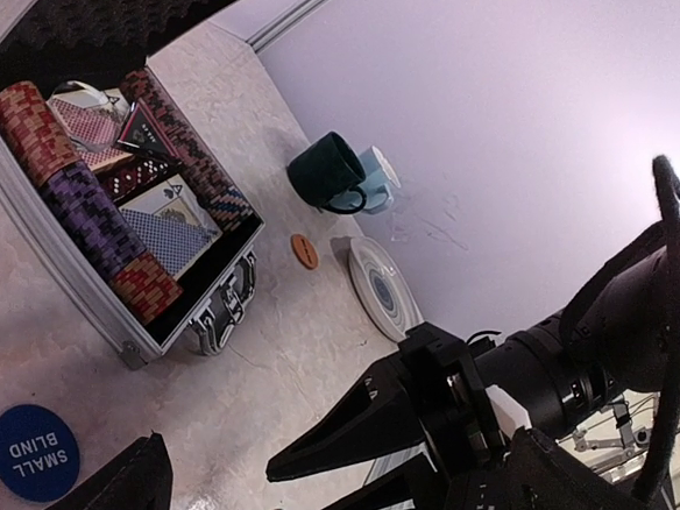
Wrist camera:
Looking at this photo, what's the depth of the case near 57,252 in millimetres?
193 mm.

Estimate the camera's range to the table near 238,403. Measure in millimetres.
287 mm.

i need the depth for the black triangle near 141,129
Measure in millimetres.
291 mm.

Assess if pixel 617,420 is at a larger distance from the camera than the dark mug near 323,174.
Yes.

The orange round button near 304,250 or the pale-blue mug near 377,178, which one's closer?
The orange round button.

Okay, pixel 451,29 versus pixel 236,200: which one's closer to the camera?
Pixel 236,200.

